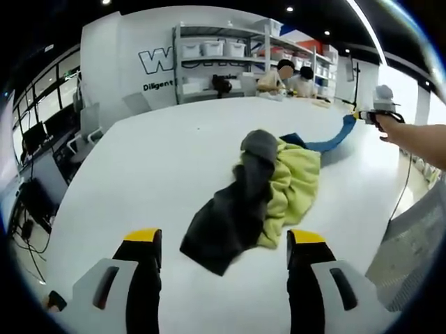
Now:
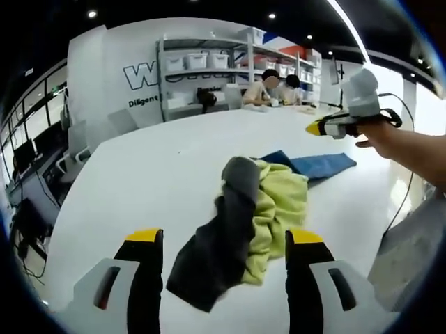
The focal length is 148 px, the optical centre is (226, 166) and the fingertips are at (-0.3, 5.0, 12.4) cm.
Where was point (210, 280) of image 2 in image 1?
[225, 242]
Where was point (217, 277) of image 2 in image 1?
[234, 237]
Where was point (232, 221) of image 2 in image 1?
[251, 185]
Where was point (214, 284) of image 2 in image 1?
[229, 246]
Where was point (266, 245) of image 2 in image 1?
[282, 209]
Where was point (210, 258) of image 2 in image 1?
[227, 220]
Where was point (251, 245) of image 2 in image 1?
[269, 207]
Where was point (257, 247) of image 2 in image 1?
[274, 210]
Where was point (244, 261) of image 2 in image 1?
[262, 221]
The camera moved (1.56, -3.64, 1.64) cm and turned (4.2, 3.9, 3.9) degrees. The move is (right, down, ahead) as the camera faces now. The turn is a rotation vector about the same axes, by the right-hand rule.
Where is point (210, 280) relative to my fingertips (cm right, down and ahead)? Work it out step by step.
Match in image 1: (225, 242)
Lens distortion: too large to triangulate
Depth by eye ≈ 13.4 cm
Right of the camera ≈ -1.9 cm
Down from the camera ≈ 13.2 cm
From the fingertips = (right, down, depth) - fingertips = (-1.9, 13.2, 13.4) - (-0.3, 5.0, 12.4) = (-1.6, 8.2, 1.0) cm
If I closed now, would that point be between the fingertips? no
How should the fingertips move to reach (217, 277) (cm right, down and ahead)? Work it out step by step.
Match in image 1: (234, 237)
Lens distortion: too large to triangulate
Depth by eye ≈ 13.7 cm
Right of the camera ≈ -1.0 cm
Down from the camera ≈ 13.1 cm
From the fingertips = (right, down, depth) - fingertips = (-1.0, 13.1, 13.7) - (-0.3, 5.0, 12.4) = (-0.7, 8.1, 1.3) cm
If I closed now, would that point be between the fingertips? no
